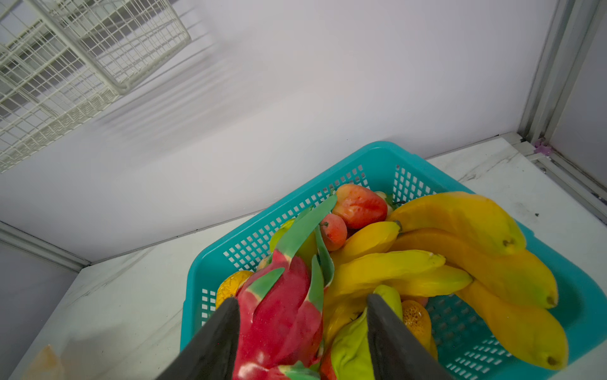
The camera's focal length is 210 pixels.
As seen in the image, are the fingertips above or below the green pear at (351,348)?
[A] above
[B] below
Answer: [A]
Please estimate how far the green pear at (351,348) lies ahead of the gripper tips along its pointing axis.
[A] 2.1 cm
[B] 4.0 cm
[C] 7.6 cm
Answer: [B]
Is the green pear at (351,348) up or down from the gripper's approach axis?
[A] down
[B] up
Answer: [A]
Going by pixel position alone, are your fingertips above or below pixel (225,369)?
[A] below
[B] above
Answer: [B]
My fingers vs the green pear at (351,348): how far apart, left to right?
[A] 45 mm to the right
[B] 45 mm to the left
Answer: [A]
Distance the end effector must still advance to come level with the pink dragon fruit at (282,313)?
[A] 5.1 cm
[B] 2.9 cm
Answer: [A]
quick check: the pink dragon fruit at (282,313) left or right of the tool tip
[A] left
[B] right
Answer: [A]
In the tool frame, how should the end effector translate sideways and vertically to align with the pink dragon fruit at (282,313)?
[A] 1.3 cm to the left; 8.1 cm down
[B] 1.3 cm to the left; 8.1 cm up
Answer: [A]
